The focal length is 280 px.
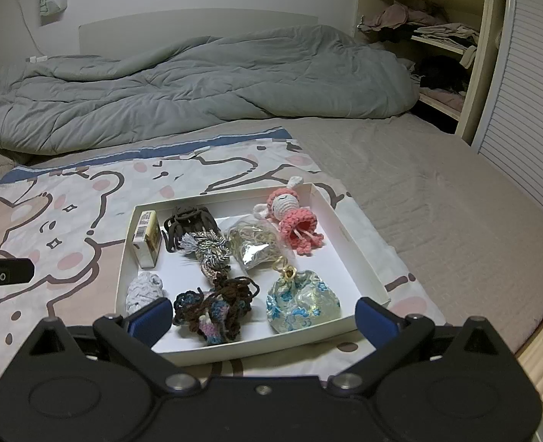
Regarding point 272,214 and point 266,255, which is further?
point 272,214

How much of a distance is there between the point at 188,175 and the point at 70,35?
1.068m

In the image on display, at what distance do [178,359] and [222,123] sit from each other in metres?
0.747

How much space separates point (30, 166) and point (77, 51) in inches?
25.78

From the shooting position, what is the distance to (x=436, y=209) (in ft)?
1.859

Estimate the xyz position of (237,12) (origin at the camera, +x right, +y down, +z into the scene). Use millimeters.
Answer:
(-150, -963, 1049)

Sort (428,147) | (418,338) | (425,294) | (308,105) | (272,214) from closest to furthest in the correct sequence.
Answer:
(418,338), (425,294), (272,214), (428,147), (308,105)

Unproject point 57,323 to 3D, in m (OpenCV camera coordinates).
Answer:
(-0.066, 0.031, 0.065)

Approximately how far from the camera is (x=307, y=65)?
1.008m

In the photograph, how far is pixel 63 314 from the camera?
30.3 cm

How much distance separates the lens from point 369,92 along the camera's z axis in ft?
3.139

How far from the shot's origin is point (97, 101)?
0.729 meters

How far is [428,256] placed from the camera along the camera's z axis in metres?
0.453

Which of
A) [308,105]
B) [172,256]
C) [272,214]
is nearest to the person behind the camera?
[172,256]

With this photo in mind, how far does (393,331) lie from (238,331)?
0.239m

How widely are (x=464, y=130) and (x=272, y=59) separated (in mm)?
791

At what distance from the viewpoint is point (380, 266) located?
1.259ft

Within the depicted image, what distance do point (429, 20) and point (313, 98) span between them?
2.810ft

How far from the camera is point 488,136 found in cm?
78.4

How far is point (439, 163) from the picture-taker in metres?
0.733

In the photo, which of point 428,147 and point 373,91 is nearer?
point 428,147

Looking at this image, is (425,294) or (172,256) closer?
(425,294)

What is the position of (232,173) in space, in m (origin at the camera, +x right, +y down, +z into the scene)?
(-0.083, -0.102, 0.603)
